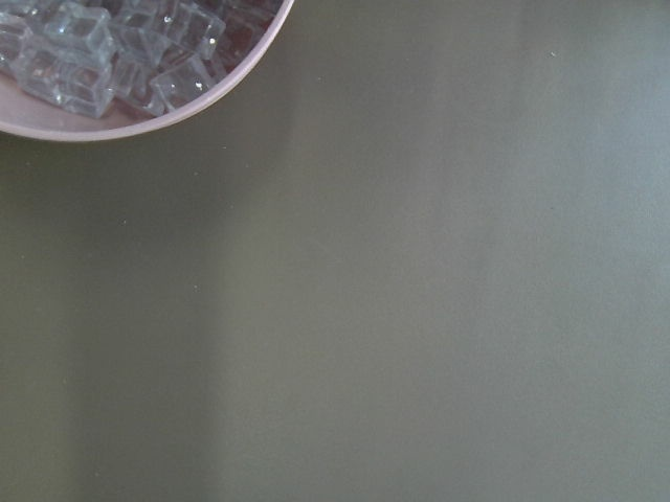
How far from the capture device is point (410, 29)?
0.30 m

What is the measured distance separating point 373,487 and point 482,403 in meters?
0.09

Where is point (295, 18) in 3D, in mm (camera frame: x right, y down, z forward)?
(-24, -140, 292)

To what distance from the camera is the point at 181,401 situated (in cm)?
31.0

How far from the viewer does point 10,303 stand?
0.973 feet

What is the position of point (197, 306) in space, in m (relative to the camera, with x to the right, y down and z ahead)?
(-0.087, 0.036, 0.305)

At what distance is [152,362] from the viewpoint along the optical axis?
1.004 ft

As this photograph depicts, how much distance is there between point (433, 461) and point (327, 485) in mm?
73

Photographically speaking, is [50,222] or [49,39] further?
[50,222]

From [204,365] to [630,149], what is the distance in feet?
1.01

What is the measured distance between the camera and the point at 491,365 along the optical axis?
0.32 meters

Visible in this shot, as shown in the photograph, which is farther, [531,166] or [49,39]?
[531,166]

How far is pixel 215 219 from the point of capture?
0.30 metres

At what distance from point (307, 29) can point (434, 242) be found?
153mm

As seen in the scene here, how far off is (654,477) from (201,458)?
1.028 feet

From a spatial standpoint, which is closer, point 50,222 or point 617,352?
point 50,222

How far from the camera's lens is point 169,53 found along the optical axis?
0.767ft

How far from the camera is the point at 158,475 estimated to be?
31.3cm

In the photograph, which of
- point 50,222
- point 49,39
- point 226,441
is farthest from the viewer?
point 226,441

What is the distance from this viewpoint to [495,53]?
30.2cm

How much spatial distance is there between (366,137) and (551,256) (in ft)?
0.47

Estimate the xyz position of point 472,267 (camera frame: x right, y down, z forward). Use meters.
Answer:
(0.088, 0.012, 0.314)

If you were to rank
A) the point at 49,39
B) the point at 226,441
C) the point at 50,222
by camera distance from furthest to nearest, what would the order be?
the point at 226,441 > the point at 50,222 > the point at 49,39
